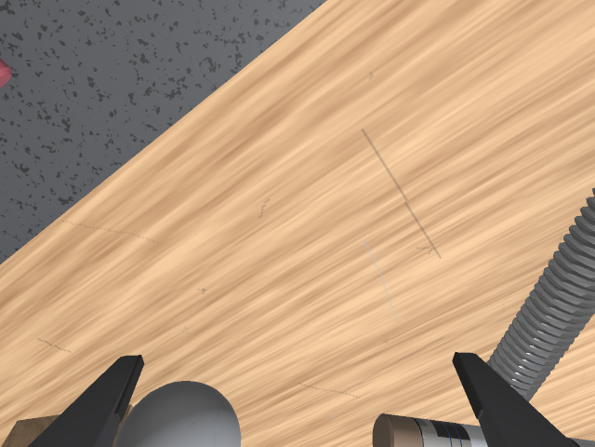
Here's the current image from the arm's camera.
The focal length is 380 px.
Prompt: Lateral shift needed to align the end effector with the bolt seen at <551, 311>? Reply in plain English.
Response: The lateral move that lines the hand up with the bolt seen at <551, 311> is 70 millimetres right.

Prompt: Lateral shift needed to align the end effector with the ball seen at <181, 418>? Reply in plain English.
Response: The lateral move that lines the hand up with the ball seen at <181, 418> is 35 millimetres left.

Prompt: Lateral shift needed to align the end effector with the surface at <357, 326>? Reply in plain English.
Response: The lateral move that lines the hand up with the surface at <357, 326> is 20 millimetres right.

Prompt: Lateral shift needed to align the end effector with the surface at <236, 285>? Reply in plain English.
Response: The lateral move that lines the hand up with the surface at <236, 285> is 19 millimetres left.

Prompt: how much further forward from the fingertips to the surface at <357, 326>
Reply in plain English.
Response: The approach depth from the fingertips to the surface at <357, 326> is about 10 millimetres.

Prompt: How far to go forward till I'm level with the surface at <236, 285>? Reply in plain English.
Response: Along the gripper's pointing direction, the surface at <236, 285> lies ahead of the fingertips by 9 millimetres.

